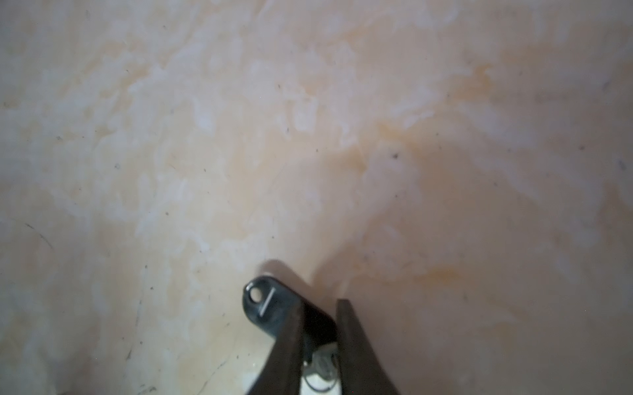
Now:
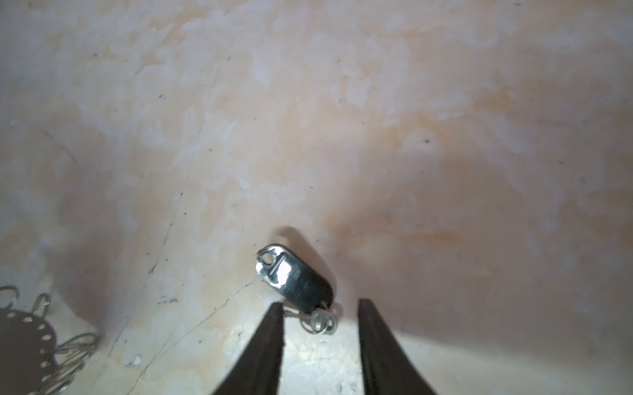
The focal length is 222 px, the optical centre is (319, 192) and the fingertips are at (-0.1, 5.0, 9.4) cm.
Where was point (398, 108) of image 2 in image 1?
[355, 124]
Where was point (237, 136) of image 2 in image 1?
[190, 193]
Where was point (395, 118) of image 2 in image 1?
[353, 136]
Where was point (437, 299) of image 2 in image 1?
[448, 362]
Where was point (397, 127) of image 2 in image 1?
[357, 147]
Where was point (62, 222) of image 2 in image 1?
[48, 314]
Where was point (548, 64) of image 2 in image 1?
[533, 23]
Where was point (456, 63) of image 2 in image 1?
[413, 52]
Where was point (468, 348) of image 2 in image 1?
out of view
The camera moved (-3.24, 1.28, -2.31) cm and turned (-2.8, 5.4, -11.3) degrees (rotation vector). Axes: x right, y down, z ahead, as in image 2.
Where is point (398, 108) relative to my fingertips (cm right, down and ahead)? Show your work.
Match in image 1: (355, 124)
Lens distortion: small
Without the rotation = (355, 124) rotated by (2.8, -5.4, 11.3) degrees = (348, 119)
Parallax in x = 348 - 398 = -50 px
Pixels from centre = 348 - 319 = 29 px
Depth = (focal length × move right - pixels from centre × move ahead) / parallax = (222 × (-3.24) - 29 × (-2.31)) / (-50) = (-719.28 - (-66.99)) / (-50) = -652.29 / (-50) = 13.0 cm
Right of the camera ≈ 4.6 cm
Down from the camera ≈ -4.6 cm
From the fingertips = (right, down, depth) - fingertips = (4.6, -4.6, 13.0) - (-0.1, 5.0, 9.4) = (4.7, -9.6, 3.6) cm
Between the fingers? no
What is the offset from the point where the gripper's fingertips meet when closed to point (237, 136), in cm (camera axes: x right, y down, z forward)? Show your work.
Match in image 1: (190, 193)
Lens distortion: small
Without the rotation = (190, 193) rotated by (2.8, -5.4, 11.3) degrees = (163, 153)
Parallax in x = 163 - 237 = -74 px
Pixels from centre = 163 - 319 = -156 px
Depth = (focal length × move right - pixels from centre × move ahead) / parallax = (222 × (-3.24) - (-156) × (-2.31)) / (-74) = (-719.28 - 360.36) / (-74) = -1079.64 / (-74) = 14.6 cm
Right of the camera ≈ -5.5 cm
Down from the camera ≈ -3.5 cm
From the fingertips = (right, down, depth) - fingertips = (-5.5, -3.5, 14.6) - (-0.1, 5.0, 9.4) = (-5.4, -8.5, 5.2) cm
Between the fingers? no
